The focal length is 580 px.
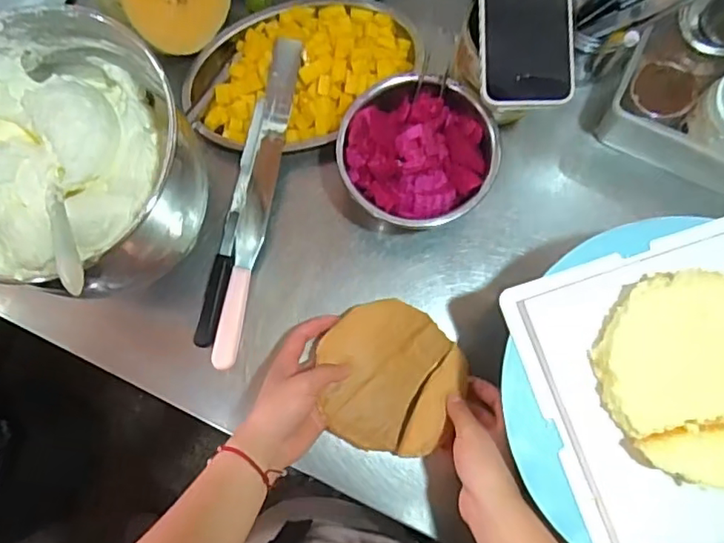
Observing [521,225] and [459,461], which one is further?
[521,225]

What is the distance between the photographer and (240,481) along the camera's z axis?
0.464 meters

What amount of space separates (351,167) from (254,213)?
0.418ft

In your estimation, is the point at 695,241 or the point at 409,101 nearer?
the point at 695,241

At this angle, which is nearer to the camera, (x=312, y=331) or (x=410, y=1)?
(x=312, y=331)

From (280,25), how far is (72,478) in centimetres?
115.8

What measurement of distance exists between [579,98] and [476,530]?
46.6cm

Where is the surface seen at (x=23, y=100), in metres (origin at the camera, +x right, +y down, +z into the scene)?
(-0.306, -0.155, 0.511)

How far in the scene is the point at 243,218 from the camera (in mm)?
626

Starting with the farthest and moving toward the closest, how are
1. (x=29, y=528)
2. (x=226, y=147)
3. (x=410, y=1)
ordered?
1. (x=29, y=528)
2. (x=410, y=1)
3. (x=226, y=147)

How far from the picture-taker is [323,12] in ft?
2.174

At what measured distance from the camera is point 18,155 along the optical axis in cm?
50.1

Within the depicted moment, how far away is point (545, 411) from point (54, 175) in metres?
0.470

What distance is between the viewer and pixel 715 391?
0.445 metres

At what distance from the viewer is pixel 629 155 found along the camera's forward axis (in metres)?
0.678

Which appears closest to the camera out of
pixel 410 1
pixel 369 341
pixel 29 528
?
pixel 369 341

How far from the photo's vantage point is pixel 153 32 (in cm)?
61.1

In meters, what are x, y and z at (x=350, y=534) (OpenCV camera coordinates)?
(-0.013, 0.289, 0.632)

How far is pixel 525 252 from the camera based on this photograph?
644mm

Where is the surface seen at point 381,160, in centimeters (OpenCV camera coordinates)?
(1.7, -10.5, 56.0)

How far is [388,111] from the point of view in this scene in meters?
0.617

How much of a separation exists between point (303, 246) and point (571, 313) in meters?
0.289

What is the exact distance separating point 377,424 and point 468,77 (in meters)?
0.361
